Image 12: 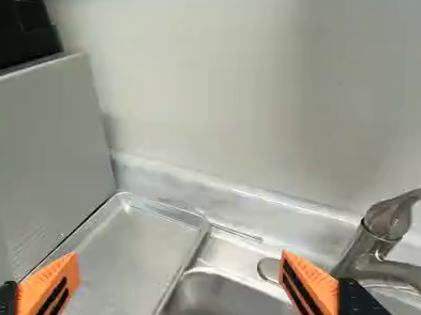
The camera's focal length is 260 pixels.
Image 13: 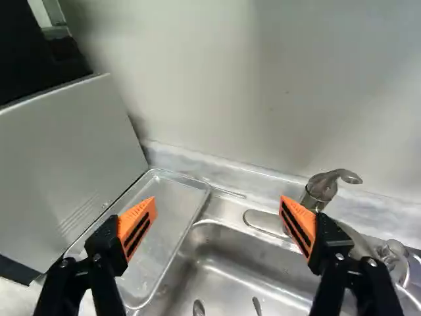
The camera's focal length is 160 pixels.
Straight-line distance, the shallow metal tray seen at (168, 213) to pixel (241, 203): 215mm.
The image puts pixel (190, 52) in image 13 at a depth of 331mm.
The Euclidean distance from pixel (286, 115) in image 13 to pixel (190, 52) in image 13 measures 245mm.
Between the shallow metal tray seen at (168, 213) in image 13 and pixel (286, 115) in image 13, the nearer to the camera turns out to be pixel (286, 115) in image 13.
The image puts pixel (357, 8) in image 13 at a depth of 212mm.
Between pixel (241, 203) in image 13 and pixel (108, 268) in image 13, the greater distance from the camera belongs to pixel (241, 203) in image 13.
